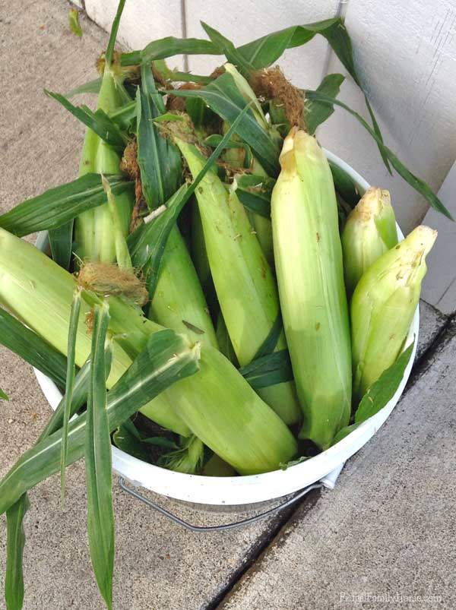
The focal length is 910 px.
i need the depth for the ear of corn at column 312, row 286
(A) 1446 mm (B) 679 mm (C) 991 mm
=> (B) 679 mm
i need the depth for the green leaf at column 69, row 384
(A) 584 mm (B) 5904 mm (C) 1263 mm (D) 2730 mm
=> (A) 584 mm
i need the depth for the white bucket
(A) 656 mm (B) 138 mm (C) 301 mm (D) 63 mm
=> (A) 656 mm
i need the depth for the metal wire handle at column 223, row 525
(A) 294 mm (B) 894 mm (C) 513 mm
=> (B) 894 mm
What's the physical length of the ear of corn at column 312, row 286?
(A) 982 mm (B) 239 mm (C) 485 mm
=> (B) 239 mm
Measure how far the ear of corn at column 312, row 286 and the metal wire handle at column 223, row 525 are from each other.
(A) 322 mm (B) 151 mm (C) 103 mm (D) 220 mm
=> (A) 322 mm
